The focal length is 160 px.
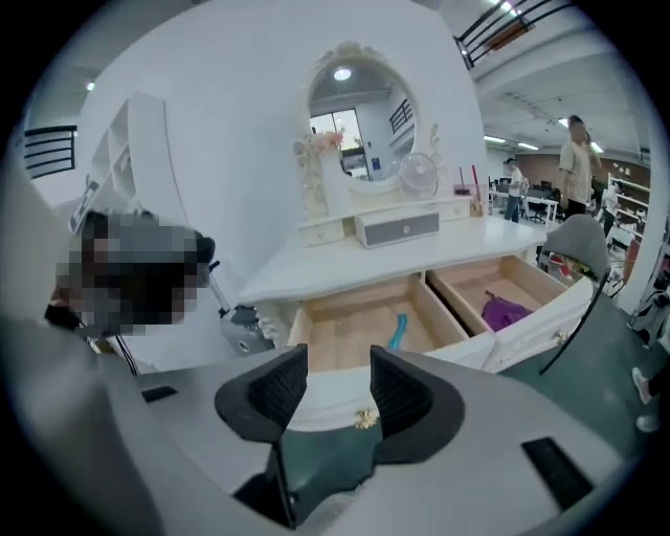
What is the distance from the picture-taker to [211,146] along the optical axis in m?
0.528

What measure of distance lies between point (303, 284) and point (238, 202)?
62.2cm

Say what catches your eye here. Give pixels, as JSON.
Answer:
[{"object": "gold handle", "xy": [363, 419]}, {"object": "oval mirror", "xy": [361, 105]}]

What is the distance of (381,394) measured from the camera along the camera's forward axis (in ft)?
0.283

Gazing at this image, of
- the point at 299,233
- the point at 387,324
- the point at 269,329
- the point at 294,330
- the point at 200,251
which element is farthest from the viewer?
the point at 299,233

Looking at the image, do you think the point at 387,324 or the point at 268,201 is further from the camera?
the point at 268,201

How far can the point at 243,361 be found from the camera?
7.3 cm

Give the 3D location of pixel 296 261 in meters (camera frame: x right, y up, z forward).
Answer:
(-0.131, 0.024, 0.504)

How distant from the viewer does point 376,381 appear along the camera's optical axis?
3.69 inches

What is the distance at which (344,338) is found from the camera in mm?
366

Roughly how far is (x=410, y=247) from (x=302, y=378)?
1.331 feet

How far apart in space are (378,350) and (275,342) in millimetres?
474

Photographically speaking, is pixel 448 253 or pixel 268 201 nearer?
pixel 448 253

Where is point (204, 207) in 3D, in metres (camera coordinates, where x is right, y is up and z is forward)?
(-0.701, 0.321, 0.663)

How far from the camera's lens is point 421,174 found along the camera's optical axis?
1.646ft

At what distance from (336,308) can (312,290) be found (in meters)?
0.148

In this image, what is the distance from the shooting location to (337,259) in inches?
17.34

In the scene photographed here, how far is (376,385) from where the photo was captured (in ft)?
0.306
